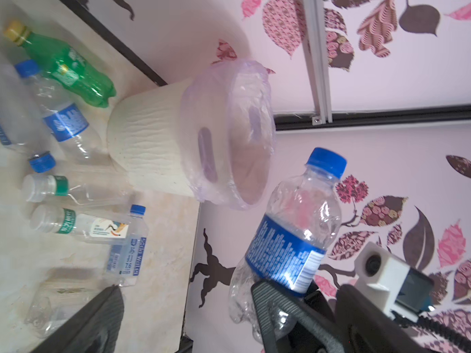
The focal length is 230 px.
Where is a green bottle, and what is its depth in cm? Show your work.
Pixel: (59, 60)
Endpoints: (49, 76), (72, 48)
Span in pixels = √((72 - 49)² + (76 - 48)²) = 36 px
Actual span ≈ 5.7 cm
Distance = focal length × actual span / span in pixels = 230 × 5.7 / 36 = 36.4 cm
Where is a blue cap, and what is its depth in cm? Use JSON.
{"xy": [323, 159], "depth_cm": 18.8}
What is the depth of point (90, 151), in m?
0.404
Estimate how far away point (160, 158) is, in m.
0.422
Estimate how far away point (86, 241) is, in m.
0.406
